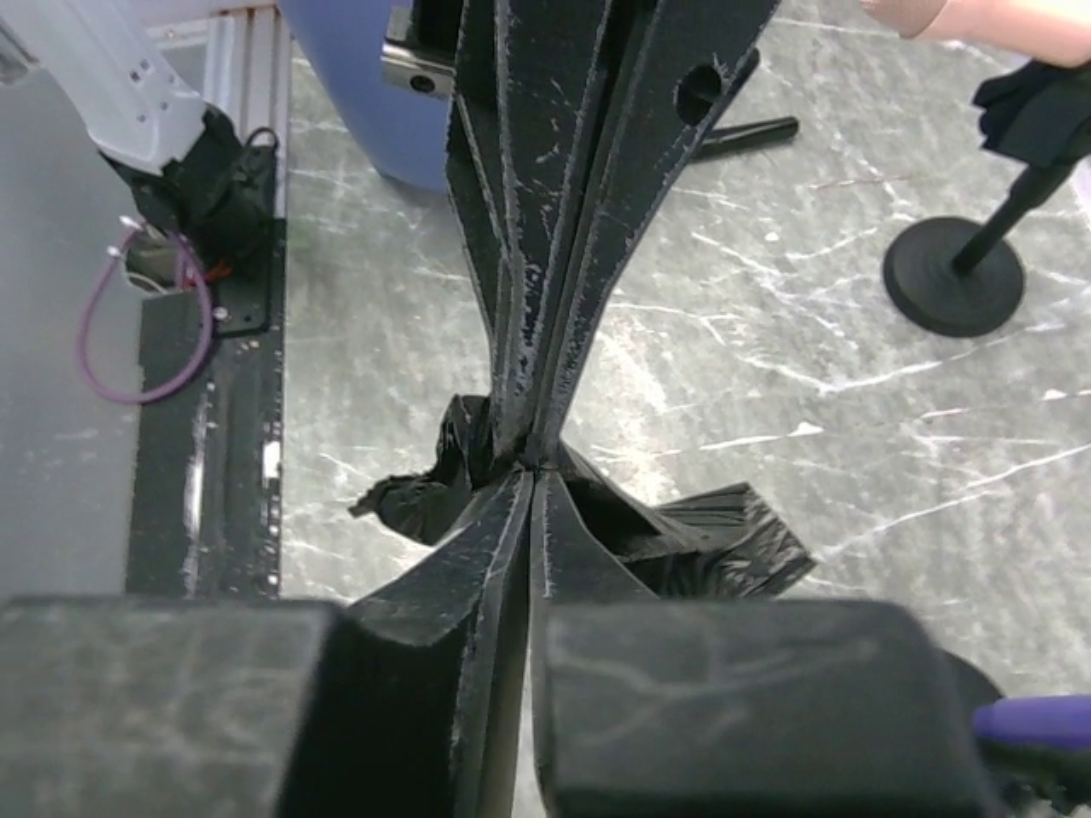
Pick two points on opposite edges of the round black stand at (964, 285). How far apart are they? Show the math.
Actual size: about 10.7 cm
Endpoints: (895, 242), (1011, 314)
Size in the image = sqrt((1011 - 895)^2 + (314 - 242)^2) = 137 px
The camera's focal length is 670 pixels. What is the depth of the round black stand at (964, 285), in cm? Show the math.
Distance from the camera = focal length * actual size / size in the image = 670 * 10.7 / 137 = 52.3 cm
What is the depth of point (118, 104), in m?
0.419
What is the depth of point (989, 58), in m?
0.643
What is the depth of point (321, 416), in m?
0.550
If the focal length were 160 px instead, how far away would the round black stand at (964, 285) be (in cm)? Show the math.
Distance from the camera = focal length * actual size / size in the image = 160 * 10.7 / 137 = 12.5 cm
